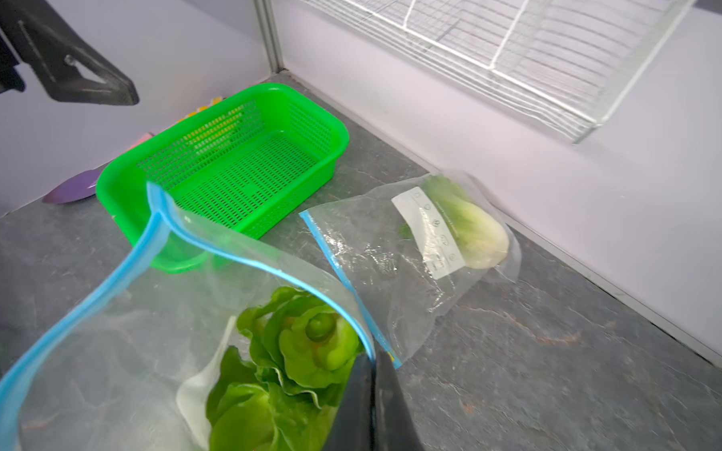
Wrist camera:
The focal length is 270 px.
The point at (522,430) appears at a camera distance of 366 mm.
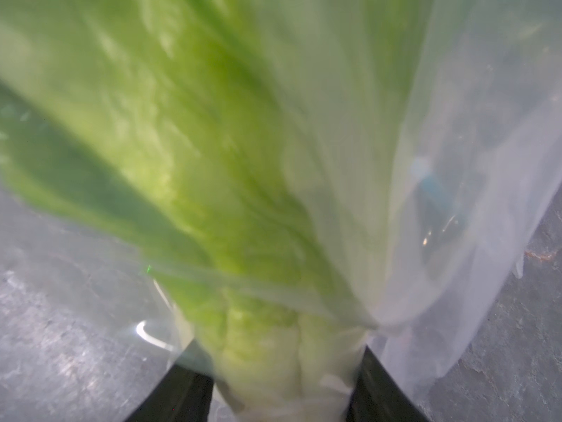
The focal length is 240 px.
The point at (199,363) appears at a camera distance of 78 mm.
